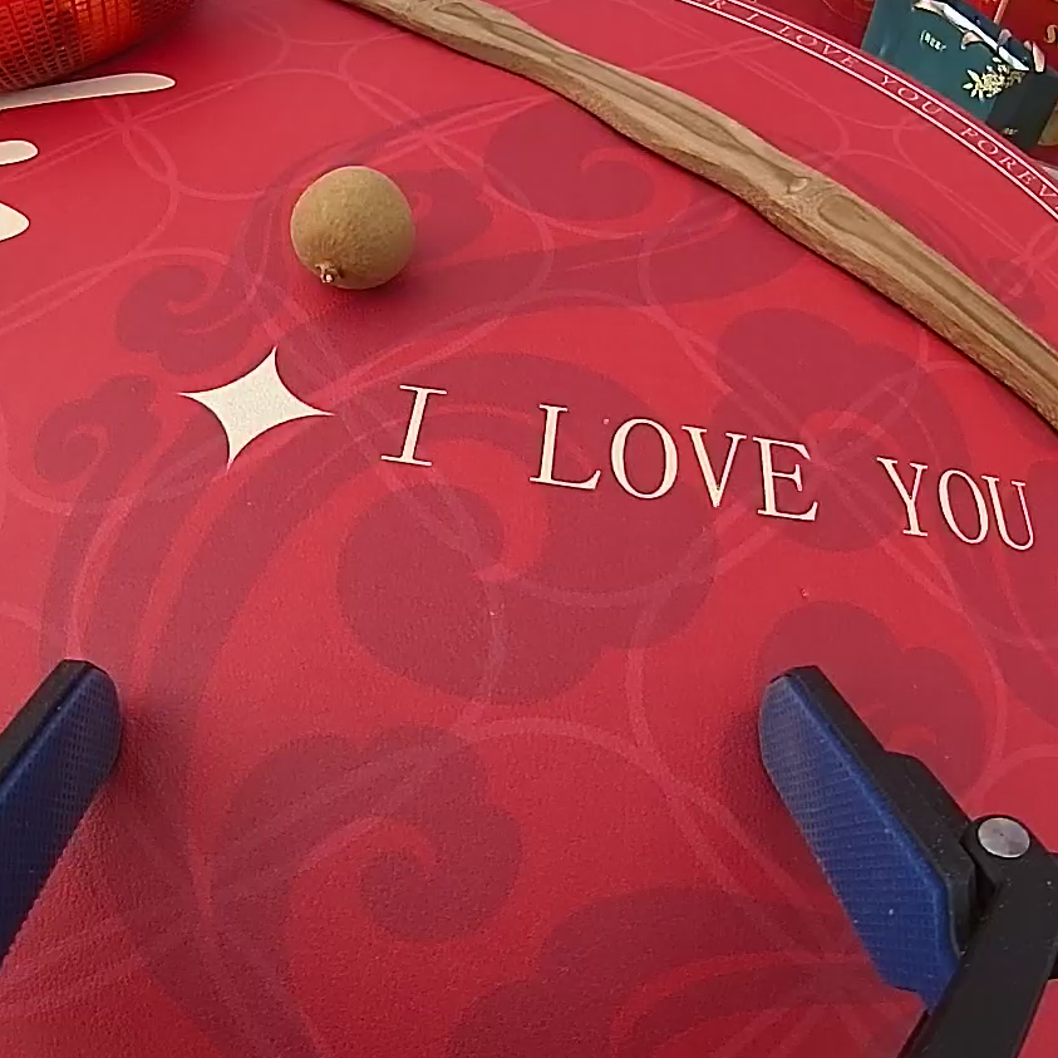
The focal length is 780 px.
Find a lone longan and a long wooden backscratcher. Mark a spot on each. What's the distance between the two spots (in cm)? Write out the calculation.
Lone longan: at (353, 227), depth ≈ 15.0 cm
Long wooden backscratcher: at (846, 256), depth ≈ 17.1 cm
Difference in the image plane ≈ 11.9 cm
Depth difference = 17.1 − 15.0 = 2.1 cm
Straight-line distance = √(difference in the image plane² + depth difference²) = √(11.9² + 2.1²) = 12.1 cm
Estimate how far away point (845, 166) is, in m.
0.207
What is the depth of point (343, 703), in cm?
11.4
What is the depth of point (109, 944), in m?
0.090
